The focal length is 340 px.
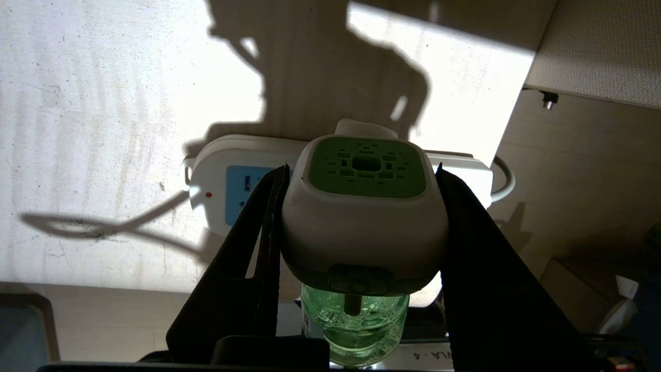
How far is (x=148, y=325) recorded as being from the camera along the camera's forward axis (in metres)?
1.181

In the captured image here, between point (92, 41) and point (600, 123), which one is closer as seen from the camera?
point (92, 41)

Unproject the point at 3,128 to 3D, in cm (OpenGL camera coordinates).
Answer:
(-17.1, 3.2, -17.4)

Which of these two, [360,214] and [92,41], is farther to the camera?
[92,41]

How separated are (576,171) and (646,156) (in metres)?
0.263

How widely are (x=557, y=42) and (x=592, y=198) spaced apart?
1319 mm

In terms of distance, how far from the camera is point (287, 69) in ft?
0.611

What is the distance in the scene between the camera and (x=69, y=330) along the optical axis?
1.138 meters

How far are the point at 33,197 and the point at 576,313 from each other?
1500 mm

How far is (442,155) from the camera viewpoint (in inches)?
8.39

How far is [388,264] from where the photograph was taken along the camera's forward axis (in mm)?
100

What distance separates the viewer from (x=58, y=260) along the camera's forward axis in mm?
208

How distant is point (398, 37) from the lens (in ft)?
0.621

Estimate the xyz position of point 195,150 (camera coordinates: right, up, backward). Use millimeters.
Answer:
(-79, 23, -195)

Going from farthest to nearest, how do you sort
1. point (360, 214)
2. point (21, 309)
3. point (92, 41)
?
point (21, 309)
point (92, 41)
point (360, 214)

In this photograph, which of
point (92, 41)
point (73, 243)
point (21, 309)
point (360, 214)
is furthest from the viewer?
point (21, 309)

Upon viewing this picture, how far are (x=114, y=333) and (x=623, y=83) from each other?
4.816 feet

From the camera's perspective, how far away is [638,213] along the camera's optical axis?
4.198 feet

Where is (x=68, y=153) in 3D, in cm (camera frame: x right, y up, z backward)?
(-14.6, 2.0, -18.4)

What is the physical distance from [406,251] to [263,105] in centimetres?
13.0

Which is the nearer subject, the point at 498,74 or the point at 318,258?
the point at 318,258

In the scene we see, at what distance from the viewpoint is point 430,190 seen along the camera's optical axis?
0.106 meters

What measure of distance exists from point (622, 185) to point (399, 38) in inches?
57.13
